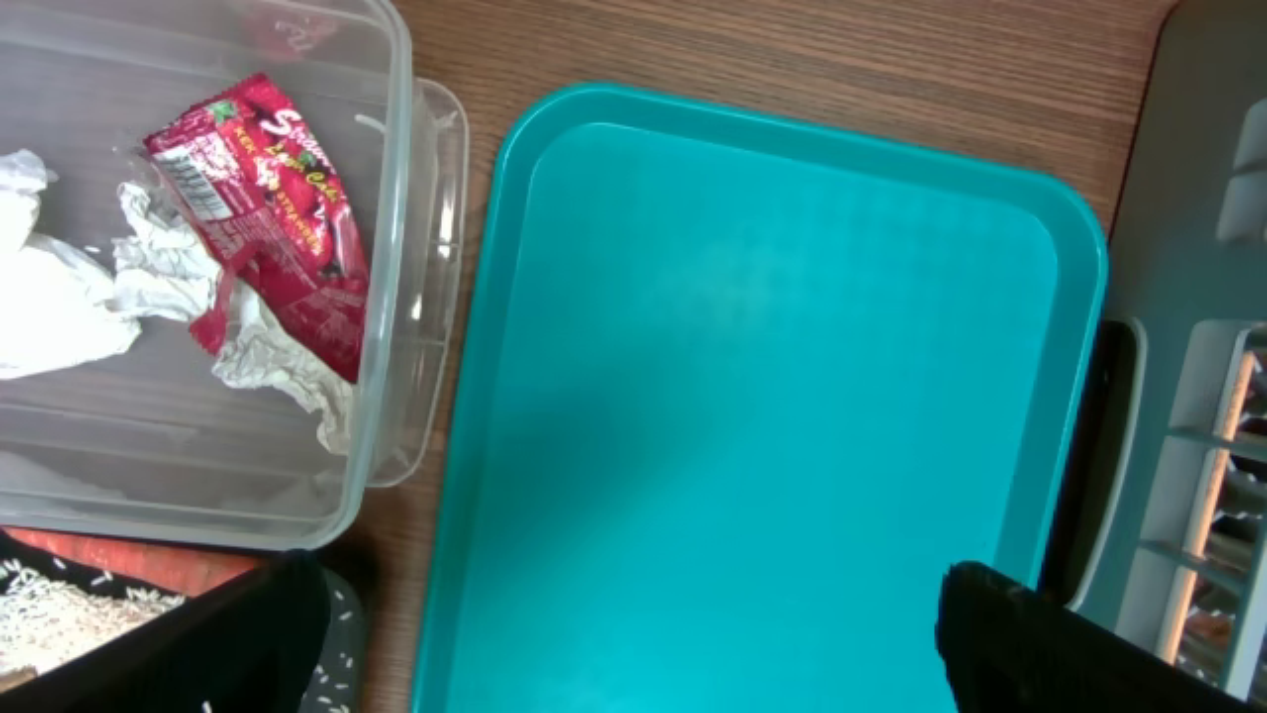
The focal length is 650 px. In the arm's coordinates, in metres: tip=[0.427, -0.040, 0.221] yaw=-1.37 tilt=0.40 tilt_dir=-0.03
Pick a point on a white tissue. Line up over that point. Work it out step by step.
White tissue: pixel (64, 329)
Where the gripper would land: (590, 396)
Gap right in the image: about -0.230 m
Gap up in the image: about 0.033 m
Image right, in the arm's axes = (cos(yaw), sin(yaw)) = (cos(-1.37), sin(-1.37)) = (0.199, -0.980)
Image up, in the arm's axes = (-sin(yaw), cos(yaw)) = (0.980, 0.199)
Move = gap right * image right + gap up * image up = -0.230 * (0.199, -0.980) + 0.033 * (0.980, 0.199) = (-0.013, 0.232) m
Target = tip + move = (0.427, -0.040) + (-0.013, 0.232) = (0.414, 0.192) m
Length of the move = sqrt((-0.013)^2 + 0.232^2) = 0.232 m
Lined up already (within 0.02 m)? 0.232 >= 0.02, so no
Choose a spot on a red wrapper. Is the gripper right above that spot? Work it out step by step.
Red wrapper: pixel (240, 159)
Where the gripper would land: (590, 396)
Gap right in the image: about -0.150 m
Gap up in the image: about 0.106 m
Image right, in the arm's axes = (cos(yaw), sin(yaw)) = (cos(-1.37), sin(-1.37)) = (0.199, -0.980)
Image up, in the arm's axes = (-sin(yaw), cos(yaw)) = (0.980, 0.199)
Move = gap right * image right + gap up * image up = -0.150 * (0.199, -0.980) + 0.106 * (0.980, 0.199) = (0.074, 0.168) m
Target = tip + move = (0.427, -0.040) + (0.074, 0.168) = (0.501, 0.128) m
Length of the move = sqrt(0.074^2 + 0.168^2) = 0.184 m
Lined up (within 0.02 m)? 0.184 >= 0.02, so no
